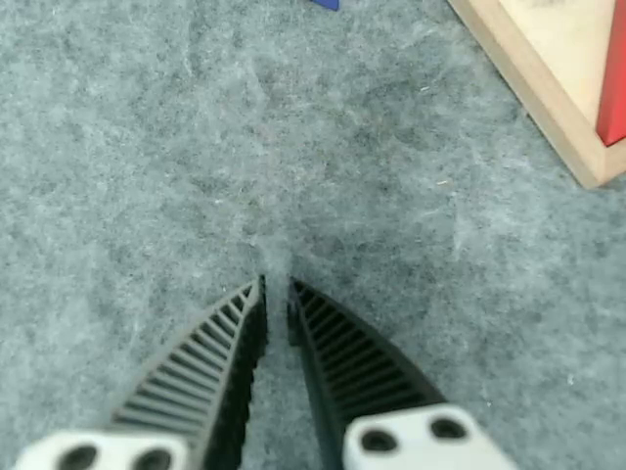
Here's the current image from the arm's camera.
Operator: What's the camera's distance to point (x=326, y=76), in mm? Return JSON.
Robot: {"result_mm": 170}
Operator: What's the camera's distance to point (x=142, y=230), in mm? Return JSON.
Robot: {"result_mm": 159}
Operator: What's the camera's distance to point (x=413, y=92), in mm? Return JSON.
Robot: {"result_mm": 168}
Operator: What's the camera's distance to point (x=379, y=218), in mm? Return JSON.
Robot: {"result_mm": 158}
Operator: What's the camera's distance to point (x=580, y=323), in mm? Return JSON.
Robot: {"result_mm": 148}
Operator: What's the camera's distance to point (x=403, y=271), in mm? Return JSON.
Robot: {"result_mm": 154}
